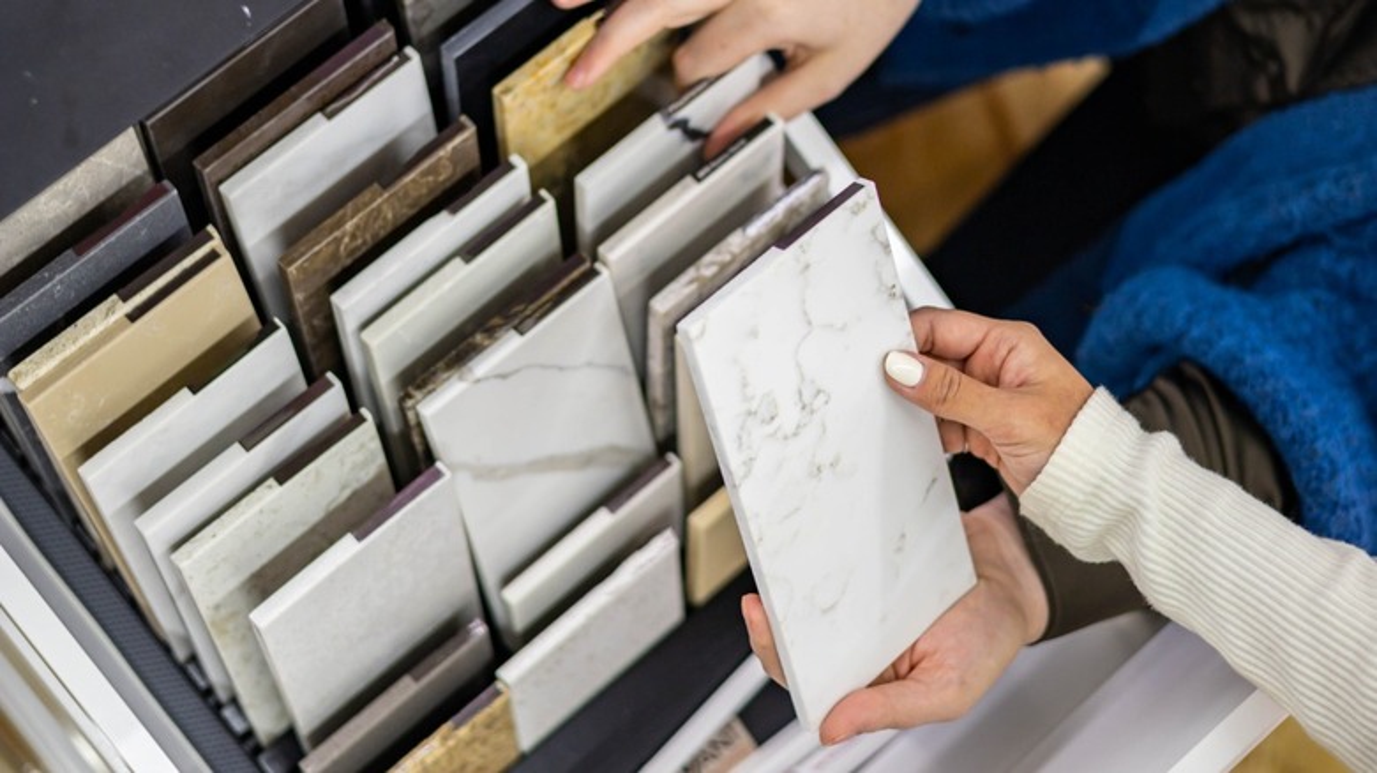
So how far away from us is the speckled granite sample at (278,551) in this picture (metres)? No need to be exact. 1.04 metres
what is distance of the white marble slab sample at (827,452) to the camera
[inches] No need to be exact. 40 inches
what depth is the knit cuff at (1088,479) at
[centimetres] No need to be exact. 105 centimetres
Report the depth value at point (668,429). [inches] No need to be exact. 46 inches
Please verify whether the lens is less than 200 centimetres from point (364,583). yes
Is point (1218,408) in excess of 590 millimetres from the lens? yes
